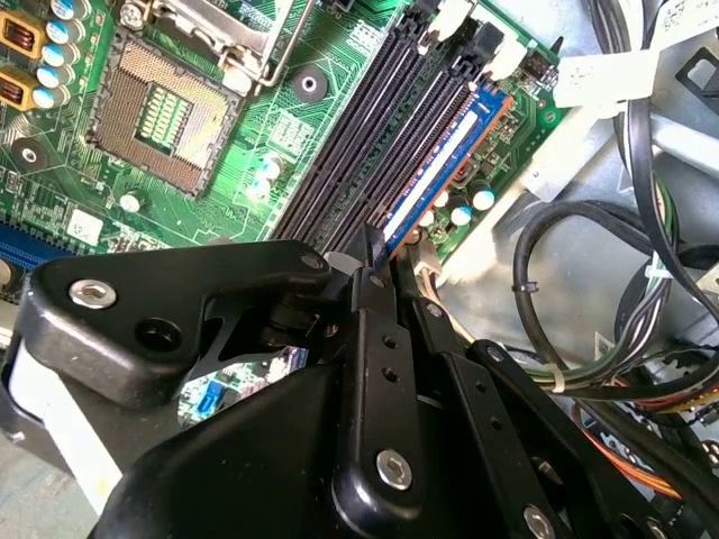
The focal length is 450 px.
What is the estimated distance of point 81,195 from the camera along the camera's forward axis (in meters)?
0.17

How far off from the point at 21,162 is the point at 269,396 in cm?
15.3

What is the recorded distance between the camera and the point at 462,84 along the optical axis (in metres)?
0.14

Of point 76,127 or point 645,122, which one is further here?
point 76,127

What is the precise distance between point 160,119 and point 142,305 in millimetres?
106

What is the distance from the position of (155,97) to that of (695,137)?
16.4 cm

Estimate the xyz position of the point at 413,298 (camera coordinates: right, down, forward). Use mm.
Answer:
(16, 8, 128)

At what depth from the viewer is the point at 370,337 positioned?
0.09 metres

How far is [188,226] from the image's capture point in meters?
0.18

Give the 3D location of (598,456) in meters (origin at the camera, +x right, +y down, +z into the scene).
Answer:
(0.050, 0.039, 0.092)

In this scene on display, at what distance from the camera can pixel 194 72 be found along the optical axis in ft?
0.48

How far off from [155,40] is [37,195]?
0.261 ft

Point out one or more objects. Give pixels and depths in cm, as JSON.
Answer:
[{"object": "white latches", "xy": [510, 56], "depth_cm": 12.9}, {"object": "ram", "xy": [444, 168], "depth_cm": 14.1}]

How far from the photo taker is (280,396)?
0.245 feet

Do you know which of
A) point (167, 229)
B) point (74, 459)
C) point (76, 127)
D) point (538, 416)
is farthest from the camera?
point (167, 229)

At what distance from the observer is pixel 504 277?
20.6cm

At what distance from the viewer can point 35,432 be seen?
0.07 metres

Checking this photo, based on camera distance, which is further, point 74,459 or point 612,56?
point 612,56
